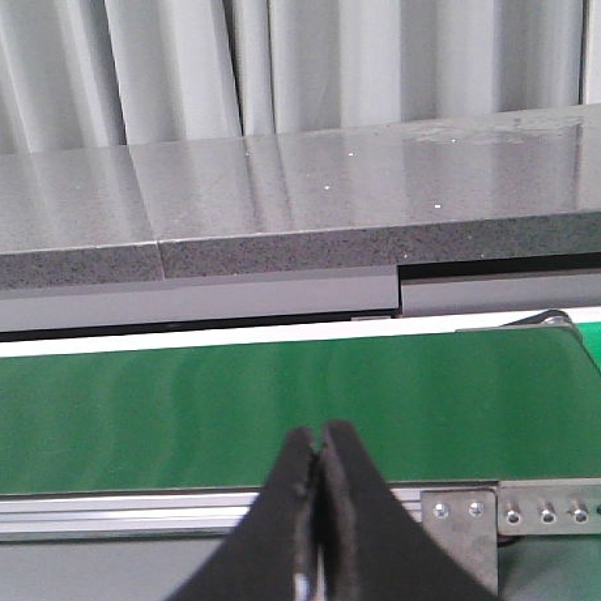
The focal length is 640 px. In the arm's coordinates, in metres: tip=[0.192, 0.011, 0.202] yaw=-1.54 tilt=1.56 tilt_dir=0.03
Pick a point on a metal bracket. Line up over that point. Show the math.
Metal bracket: pixel (457, 515)
Going straight down, the gripper lands: below the picture
Offset right in the picture ~ 0.051 m
Offset up in the picture ~ 0.144 m
Picture right, in the arm's axes = (cos(yaw), sin(yaw)) = (cos(-1.54), sin(-1.54)) = (0.031, -1.000)
Picture up, in the arm's axes = (-sin(yaw), cos(yaw)) = (1.000, 0.031)
Move = offset right * picture right + offset up * picture up = 0.051 * (0.031, -1.000) + 0.144 * (1.000, 0.031) = (0.146, -0.047) m
Goal = tip + move = (0.192, 0.011) + (0.146, -0.047) = (0.338, -0.036) m
Distance to move = sqrt(0.146**2 + (-0.047)**2) = 0.153 m
Lined up before the move (within 0.02 m)? 0.153 >= 0.02, so no
